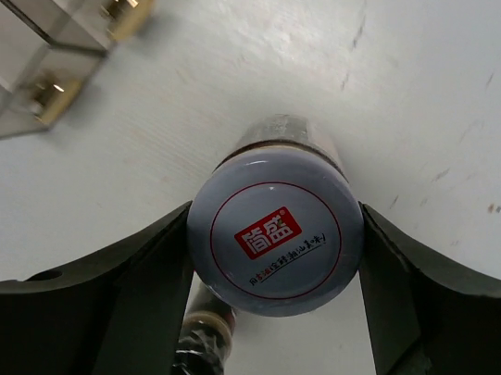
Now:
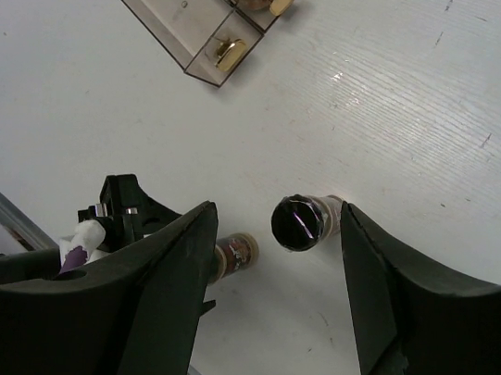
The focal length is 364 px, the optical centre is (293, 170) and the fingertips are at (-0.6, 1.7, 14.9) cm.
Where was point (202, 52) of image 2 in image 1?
[7, 110]
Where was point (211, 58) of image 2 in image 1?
[25, 108]
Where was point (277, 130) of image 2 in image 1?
[147, 191]
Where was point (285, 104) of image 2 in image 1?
[152, 154]
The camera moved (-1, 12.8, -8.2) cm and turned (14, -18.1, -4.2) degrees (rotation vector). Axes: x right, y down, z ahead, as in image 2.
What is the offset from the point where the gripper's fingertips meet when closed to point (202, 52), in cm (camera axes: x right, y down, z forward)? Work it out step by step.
Match in image 1: (7, 110)
Lens distortion: small
With the camera's turn undone = (7, 110) rotated by (-14, 18.1, 4.2) degrees = (164, 189)
Parallax in y = 189 − 52 = 137 px
Pixels from centre = 189 − 170 = 19 px
Depth = (focal length × move down − pixels from centre × move ahead) ÷ parallax = (364 × 12.8 − 19 × (-8.2)) ÷ 137 = (4659.2 − (-155.8)) ÷ 137 = 4815 ÷ 137 = 35.1 cm
Right of the camera = (x − centre x) × depth ÷ focal length = (202 − 293) × 35.1 ÷ 364 = -8.8 cm
Down from the camera = (y − centre y) × depth ÷ focal length = (52 − 170) × 35.1 ÷ 364 = -11.4 cm
Offset = (right, down, depth) − fingertips = (-8.8, -11.4, 35.1) − (-0.6, 1.7, 14.9) = (-8.2, -13.1, 20.2) cm
If I closed now, would that point be between the fingertips? no
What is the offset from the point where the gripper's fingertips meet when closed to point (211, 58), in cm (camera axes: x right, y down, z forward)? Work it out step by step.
Match in image 1: (25, 108)
Lens distortion: small
With the camera's turn undone = (25, 108) rotated by (-14, 18.1, 4.2) degrees = (177, 188)
Parallax in y = 188 − 58 = 130 px
Pixels from centre = 188 − 170 = 18 px
Depth = (focal length × move down − pixels from centre × move ahead) ÷ parallax = (364 × 12.8 − 18 × (-8.2)) ÷ 130 = (4659.2 − (-147.6)) ÷ 130 = 4806.8 ÷ 130 = 37.0 cm
Right of the camera = (x − centre x) × depth ÷ focal length = (211 − 293) × 37.0 ÷ 364 = -8.3 cm
Down from the camera = (y − centre y) × depth ÷ focal length = (58 − 170) × 37.0 ÷ 364 = -11.4 cm
Offset = (right, down, depth) − fingertips = (-8.3, -11.4, 37.0) − (-0.6, 1.7, 14.9) = (-7.7, -13.1, 22.1) cm
If I closed now, would that point be between the fingertips? no
